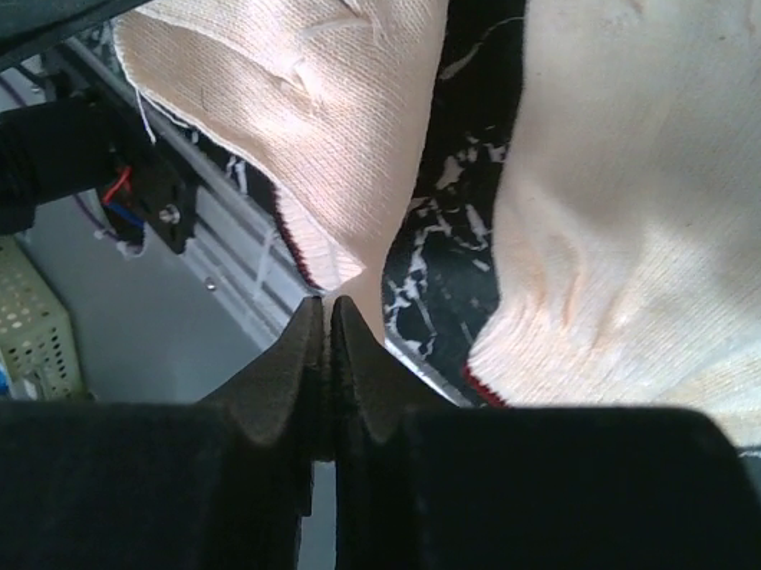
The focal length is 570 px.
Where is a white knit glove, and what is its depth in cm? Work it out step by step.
Position in the image: (305, 76)
Opposite edges: (117, 48), (428, 111)
Size in pixels = √((428 - 117)² + (111 - 48)²) = 317 px
True size ≈ 8.9 cm
Distance from the camera = focal length · true size / size in pixels = 570 · 8.9 / 317 = 16.0 cm
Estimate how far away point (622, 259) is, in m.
0.160
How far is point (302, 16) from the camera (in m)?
0.142
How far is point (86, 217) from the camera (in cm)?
47.4
